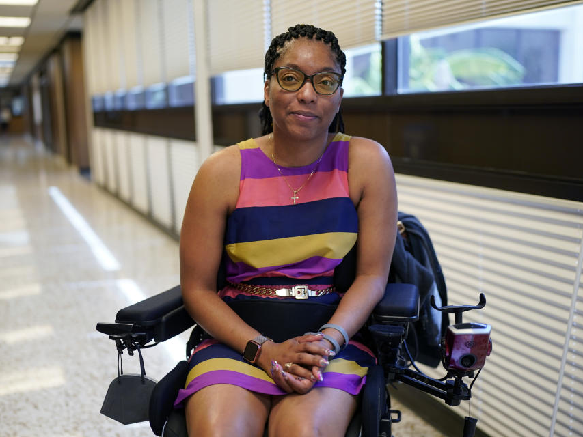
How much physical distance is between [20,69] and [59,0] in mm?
13900

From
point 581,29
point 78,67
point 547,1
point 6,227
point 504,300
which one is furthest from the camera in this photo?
point 78,67

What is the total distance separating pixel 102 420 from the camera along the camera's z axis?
2.35 metres

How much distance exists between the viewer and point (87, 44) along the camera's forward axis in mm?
9896

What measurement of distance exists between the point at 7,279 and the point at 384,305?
393cm

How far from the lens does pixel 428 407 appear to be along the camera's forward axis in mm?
2360

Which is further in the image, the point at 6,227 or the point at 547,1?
the point at 6,227

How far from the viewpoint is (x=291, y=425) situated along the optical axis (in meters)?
1.24

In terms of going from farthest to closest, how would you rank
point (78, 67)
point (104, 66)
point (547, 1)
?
point (78, 67), point (104, 66), point (547, 1)

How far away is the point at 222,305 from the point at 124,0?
20.6ft

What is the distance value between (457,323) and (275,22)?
2.45 meters

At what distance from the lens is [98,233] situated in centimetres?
604

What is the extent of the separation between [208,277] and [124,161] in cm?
691

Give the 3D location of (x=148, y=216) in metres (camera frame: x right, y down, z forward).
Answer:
(-1.69, -0.02, 6.67)

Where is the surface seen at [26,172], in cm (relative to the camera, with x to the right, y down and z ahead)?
(-596, -104, 1264)

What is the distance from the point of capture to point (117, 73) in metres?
7.92

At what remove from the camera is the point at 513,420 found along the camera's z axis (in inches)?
76.7

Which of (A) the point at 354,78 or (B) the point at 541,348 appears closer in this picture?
(B) the point at 541,348

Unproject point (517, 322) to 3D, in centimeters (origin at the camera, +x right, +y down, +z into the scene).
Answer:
(75, 35, 190)

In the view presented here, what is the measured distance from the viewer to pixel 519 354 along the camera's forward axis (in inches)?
74.7

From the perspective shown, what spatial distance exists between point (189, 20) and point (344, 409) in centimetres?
415

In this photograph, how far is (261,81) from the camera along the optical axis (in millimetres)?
4197
